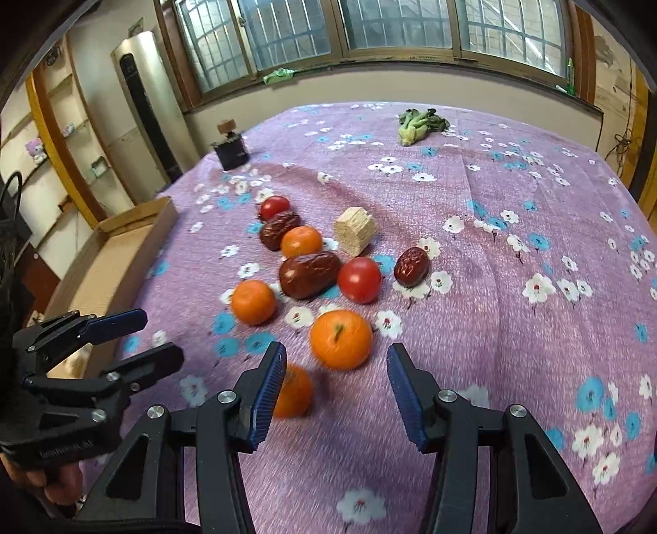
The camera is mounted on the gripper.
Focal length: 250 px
<question>the camera and the surface at (373, 281) less than 220 millimeters apart? Reply YES or NO.</question>
<answer>YES</answer>
<question>Tell me the distance from the viewpoint to the pale wooden block @ (354, 235). I need it in mm. Reply in plain English.</question>
<answer>It's about 188 millimeters away.</answer>
<question>What depth would a depth sensor at the camera report for the big orange @ (340, 339) in mm? Reply in plain English.</question>
<answer>Somewhere near 133 millimeters.</answer>
<question>the surface at (471, 104) or the surface at (198, 143) nearer to camera
Reply in plain English.</question>
<answer>That would be the surface at (471, 104).</answer>
